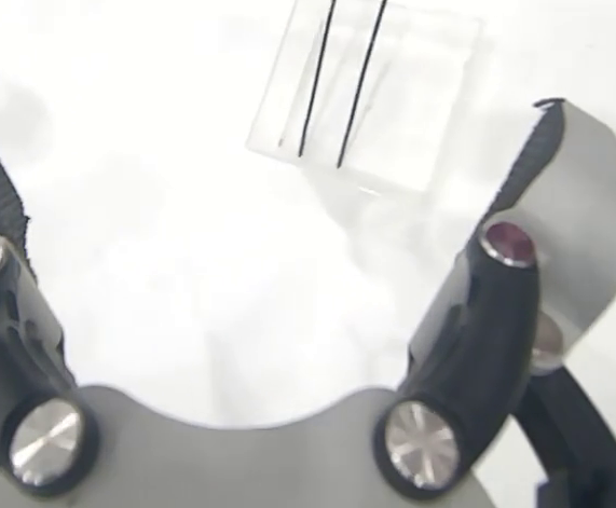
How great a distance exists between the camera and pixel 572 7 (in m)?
0.223

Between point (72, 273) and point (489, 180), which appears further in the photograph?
point (72, 273)

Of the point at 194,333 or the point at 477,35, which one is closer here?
the point at 477,35

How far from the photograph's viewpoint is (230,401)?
12.28 inches

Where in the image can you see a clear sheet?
[428,88]

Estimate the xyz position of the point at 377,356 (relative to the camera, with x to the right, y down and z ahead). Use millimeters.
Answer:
(35, 48, 281)

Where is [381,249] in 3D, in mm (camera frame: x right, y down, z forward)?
(39, -6, 272)

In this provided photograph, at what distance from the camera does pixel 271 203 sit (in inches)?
11.35

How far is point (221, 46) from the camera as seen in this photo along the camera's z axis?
284 mm

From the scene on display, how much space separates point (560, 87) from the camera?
233 mm

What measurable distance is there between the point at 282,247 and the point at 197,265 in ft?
0.188

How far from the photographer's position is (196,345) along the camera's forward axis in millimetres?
315

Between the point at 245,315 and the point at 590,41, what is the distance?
0.236m

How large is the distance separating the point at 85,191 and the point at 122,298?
7.7 cm

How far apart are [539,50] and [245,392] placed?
0.807ft

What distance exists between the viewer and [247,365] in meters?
0.305

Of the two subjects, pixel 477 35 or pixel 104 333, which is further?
pixel 104 333

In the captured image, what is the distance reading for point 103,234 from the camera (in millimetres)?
330
